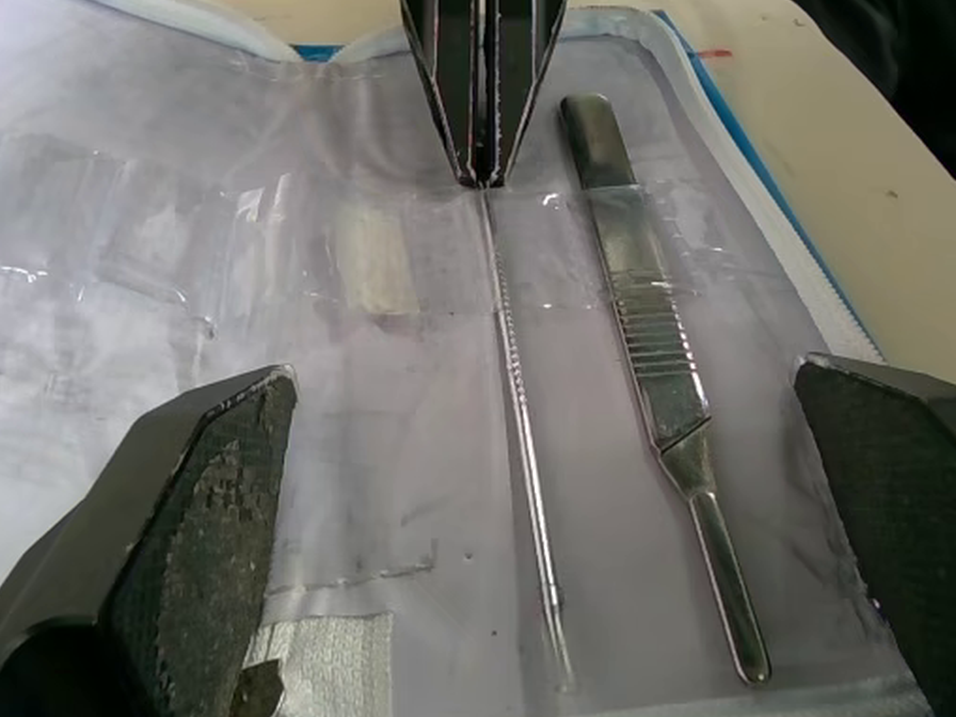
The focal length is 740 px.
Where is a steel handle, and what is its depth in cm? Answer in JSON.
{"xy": [742, 627], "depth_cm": 8.0}
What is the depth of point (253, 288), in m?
0.117
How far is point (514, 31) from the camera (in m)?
0.131
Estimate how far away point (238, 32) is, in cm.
16.9
